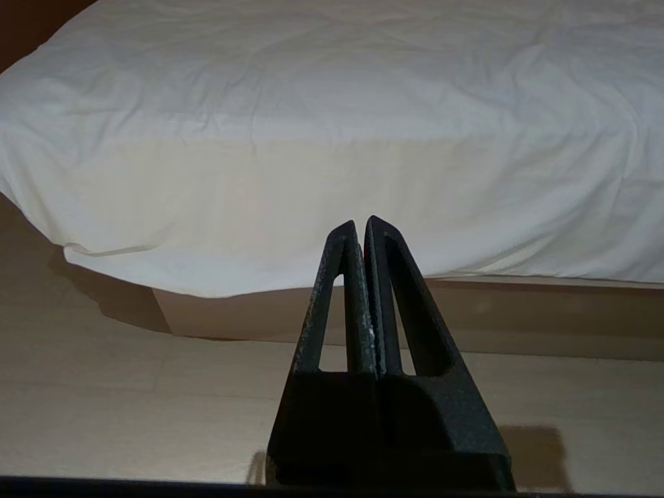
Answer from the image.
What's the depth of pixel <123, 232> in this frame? 64.5 cm
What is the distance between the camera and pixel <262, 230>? 62.7 cm
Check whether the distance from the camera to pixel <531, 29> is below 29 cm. No
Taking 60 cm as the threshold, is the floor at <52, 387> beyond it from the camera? Yes
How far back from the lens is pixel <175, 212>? 62.0 cm
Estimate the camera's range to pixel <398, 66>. 57.8 cm
